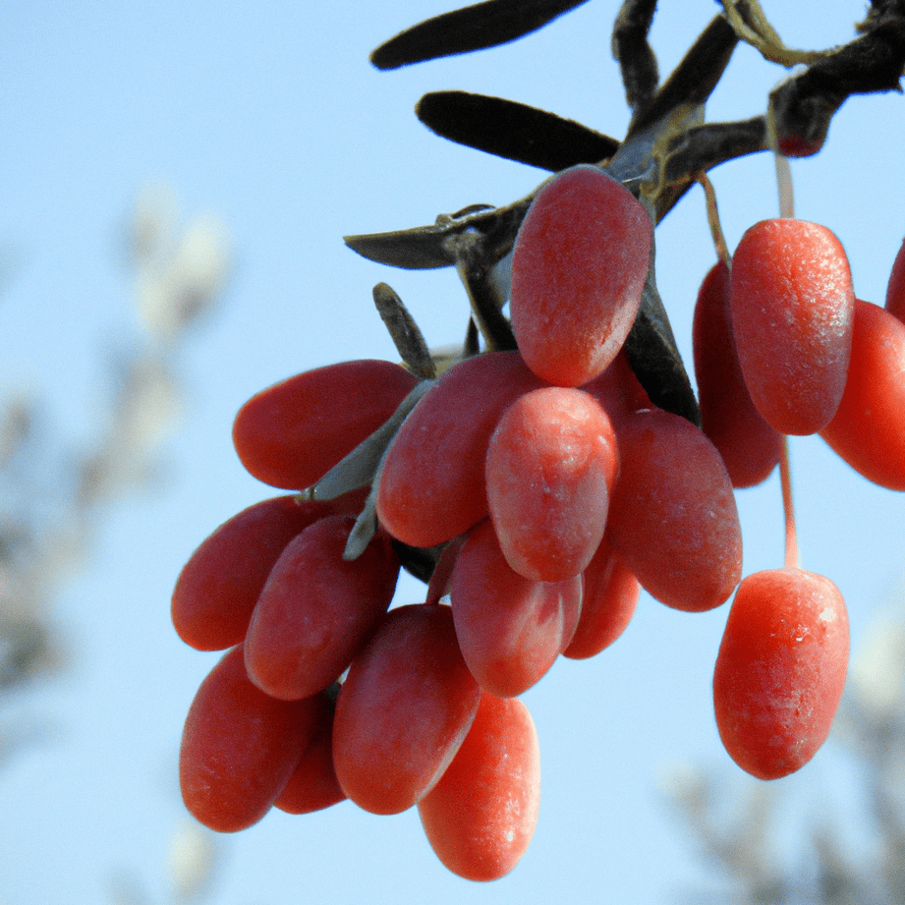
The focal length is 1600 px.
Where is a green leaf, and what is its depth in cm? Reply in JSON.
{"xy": [513, 131], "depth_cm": 15.2}
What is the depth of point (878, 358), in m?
0.123
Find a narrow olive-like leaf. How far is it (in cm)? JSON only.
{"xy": [660, 353], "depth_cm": 12.6}
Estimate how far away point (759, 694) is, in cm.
12.0
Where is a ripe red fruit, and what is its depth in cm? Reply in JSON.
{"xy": [729, 388], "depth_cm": 13.1}
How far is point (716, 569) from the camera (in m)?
0.116
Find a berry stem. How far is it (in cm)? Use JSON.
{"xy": [788, 506], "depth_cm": 13.3}
